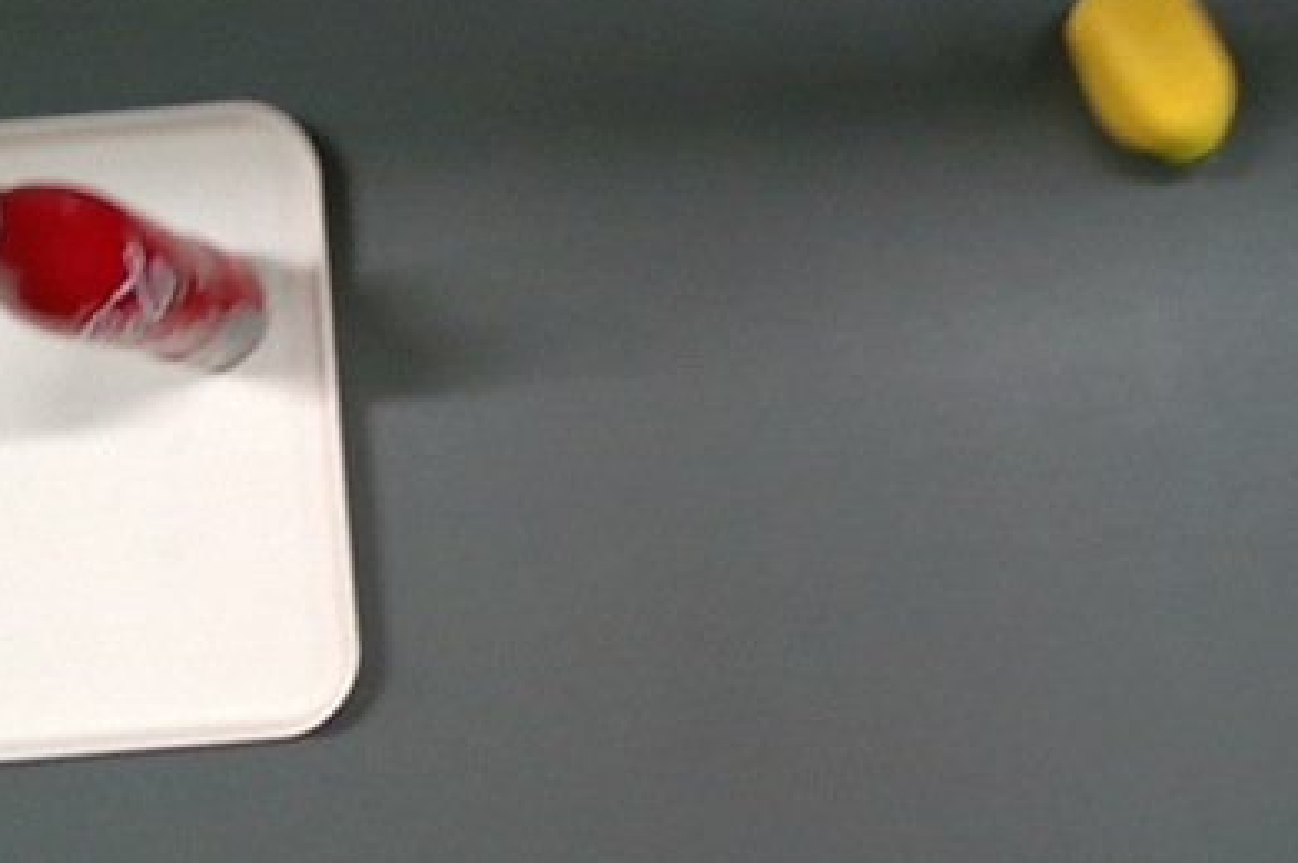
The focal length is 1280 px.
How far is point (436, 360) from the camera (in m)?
0.546
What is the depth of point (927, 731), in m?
0.547
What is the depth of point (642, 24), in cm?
54.8
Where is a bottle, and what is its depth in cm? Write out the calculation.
Position in the image: (78, 267)
Edge pixels: (42, 323), (85, 194)
Apparent span = √((85 − 42)² + (323 − 194)²) = 136 px
Actual span ≈ 4.5 cm
Distance from the camera = focal length × actual span / apparent span = 1280 × 4.5 / 136 = 42.4 cm
